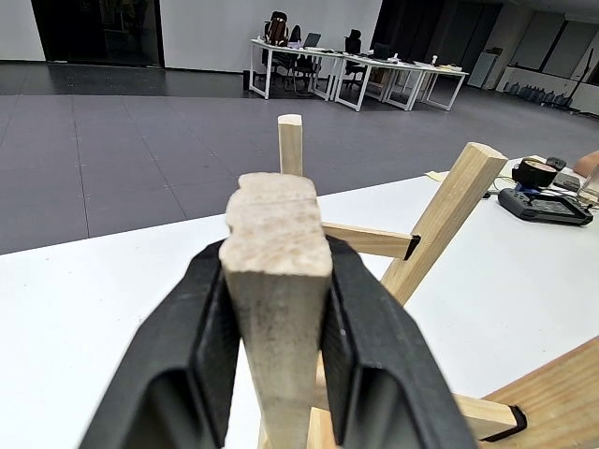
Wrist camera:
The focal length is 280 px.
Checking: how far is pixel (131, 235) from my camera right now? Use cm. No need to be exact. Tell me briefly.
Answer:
From where the picture was taken, pixel (131, 235) is about 44 cm away.
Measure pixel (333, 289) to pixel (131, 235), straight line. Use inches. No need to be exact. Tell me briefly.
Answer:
Going straight from pixel (333, 289) to pixel (131, 235) covers 18 in.
